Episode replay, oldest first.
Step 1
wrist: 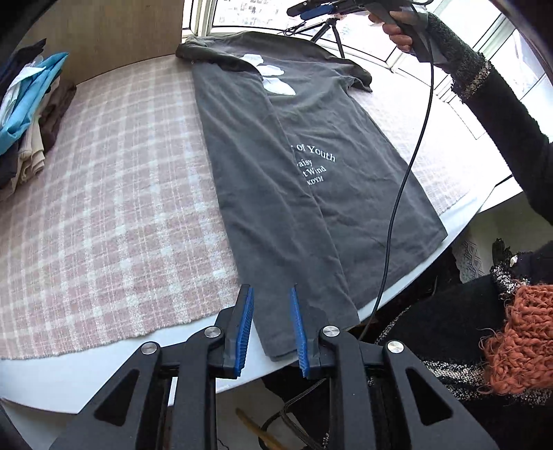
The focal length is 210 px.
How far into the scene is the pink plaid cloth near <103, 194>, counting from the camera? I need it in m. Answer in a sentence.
It's roughly 0.193 meters from the lens.
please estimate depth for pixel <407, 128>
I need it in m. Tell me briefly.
0.403 meters.
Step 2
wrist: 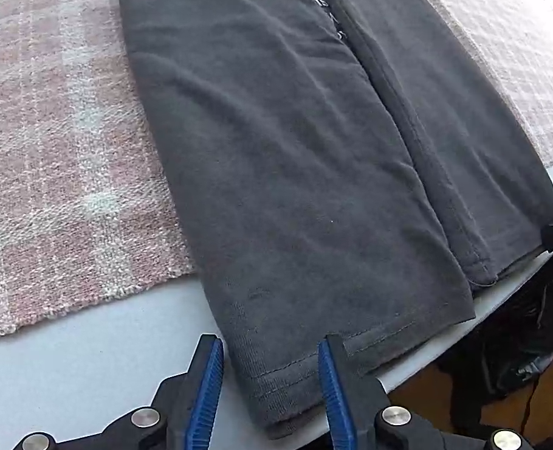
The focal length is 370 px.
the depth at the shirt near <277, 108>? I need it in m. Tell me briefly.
0.172 meters from the camera.
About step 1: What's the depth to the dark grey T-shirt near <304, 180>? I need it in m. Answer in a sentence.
That's 0.242 meters.
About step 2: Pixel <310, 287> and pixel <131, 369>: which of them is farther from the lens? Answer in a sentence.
I think pixel <310, 287>.
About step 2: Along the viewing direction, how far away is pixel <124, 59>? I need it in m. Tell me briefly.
Maybe 0.167 meters.
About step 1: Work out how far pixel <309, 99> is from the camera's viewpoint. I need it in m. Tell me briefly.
Somewhere near 0.312 meters.
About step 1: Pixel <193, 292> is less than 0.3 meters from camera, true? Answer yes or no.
yes
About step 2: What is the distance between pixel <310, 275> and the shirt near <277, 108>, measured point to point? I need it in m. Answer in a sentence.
They're about 0.079 meters apart.
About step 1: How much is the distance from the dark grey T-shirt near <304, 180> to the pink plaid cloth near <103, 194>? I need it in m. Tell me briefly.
0.245 meters
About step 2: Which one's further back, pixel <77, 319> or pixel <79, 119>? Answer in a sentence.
Pixel <79, 119> is the more distant one.
